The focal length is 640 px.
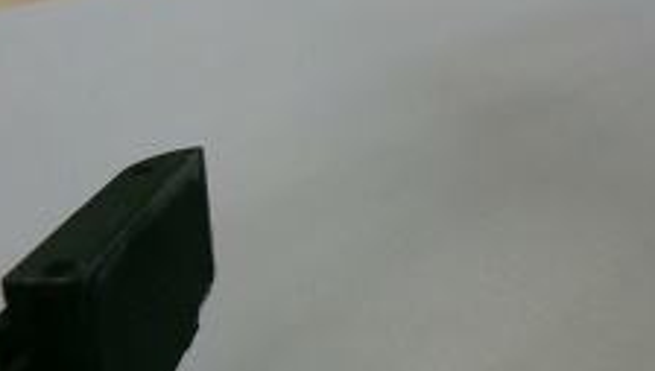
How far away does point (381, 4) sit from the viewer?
0.473 metres

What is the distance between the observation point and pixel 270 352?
0.276 meters

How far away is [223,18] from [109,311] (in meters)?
0.393

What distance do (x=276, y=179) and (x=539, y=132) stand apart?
0.172 meters

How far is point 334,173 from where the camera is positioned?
348mm

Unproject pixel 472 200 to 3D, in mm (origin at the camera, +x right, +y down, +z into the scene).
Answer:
(81, 8, 347)

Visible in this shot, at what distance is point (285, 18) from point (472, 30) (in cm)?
14.0

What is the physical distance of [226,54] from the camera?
0.407m

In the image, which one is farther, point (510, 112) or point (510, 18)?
point (510, 18)

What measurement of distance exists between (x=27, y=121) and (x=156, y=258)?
310 mm

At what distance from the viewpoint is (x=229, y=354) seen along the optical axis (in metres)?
0.273

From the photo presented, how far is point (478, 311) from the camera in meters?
0.299

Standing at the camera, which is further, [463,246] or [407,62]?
[407,62]

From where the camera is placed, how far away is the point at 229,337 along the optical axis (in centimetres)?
27.9

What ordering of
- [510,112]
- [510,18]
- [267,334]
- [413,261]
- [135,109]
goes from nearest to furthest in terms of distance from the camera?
[267,334] → [413,261] → [135,109] → [510,112] → [510,18]

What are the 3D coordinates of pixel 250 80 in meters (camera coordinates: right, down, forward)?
(-0.046, -0.065, 0.393)

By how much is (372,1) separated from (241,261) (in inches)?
10.00

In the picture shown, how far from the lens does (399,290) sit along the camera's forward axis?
30.2 cm

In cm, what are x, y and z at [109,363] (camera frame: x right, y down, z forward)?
(-2.1, 1.7, 6.5)

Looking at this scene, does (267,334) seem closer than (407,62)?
Yes

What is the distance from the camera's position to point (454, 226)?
333 mm

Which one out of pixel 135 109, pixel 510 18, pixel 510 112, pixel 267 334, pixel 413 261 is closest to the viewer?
pixel 267 334

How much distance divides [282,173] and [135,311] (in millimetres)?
275
